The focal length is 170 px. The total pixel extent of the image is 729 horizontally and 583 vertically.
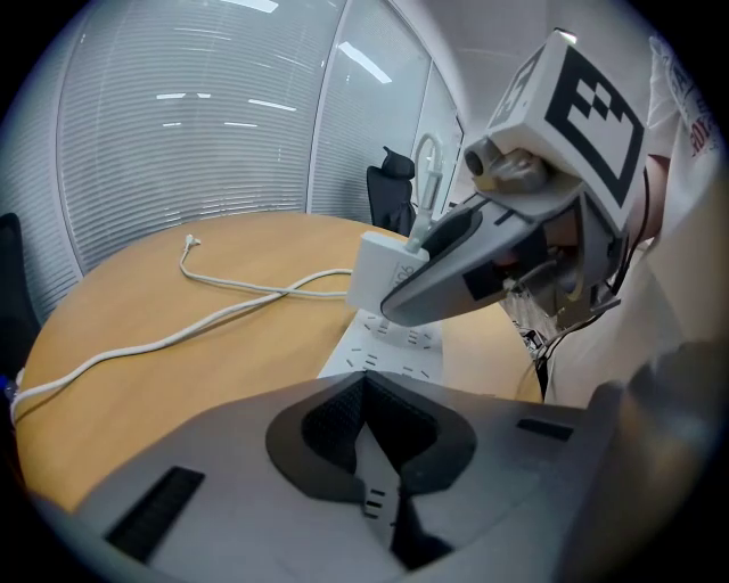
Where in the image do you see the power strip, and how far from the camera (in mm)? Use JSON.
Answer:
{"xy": [392, 341], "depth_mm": 136}

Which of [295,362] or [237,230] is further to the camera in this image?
[237,230]

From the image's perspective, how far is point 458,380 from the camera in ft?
0.444

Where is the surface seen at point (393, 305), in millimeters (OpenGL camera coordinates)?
(18, -10, -101)

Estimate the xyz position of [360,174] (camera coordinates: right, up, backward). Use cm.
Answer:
(-2.2, 75.9, -101.7)

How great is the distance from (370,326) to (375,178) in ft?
3.262

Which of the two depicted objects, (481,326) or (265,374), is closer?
(265,374)

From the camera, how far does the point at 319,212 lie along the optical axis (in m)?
0.930

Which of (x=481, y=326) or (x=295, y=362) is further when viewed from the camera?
(x=481, y=326)

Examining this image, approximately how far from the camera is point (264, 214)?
614mm

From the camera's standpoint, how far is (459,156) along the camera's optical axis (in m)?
2.408

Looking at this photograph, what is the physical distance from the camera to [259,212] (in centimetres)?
64.2

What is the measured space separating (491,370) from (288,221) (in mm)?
645

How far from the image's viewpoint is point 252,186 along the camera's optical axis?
58.9 cm

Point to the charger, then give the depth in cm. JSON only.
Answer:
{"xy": [385, 273], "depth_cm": 11.6}

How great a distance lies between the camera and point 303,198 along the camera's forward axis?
31.97 inches

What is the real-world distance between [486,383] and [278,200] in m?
0.939

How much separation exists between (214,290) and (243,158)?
67.1 centimetres

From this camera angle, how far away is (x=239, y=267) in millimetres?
242
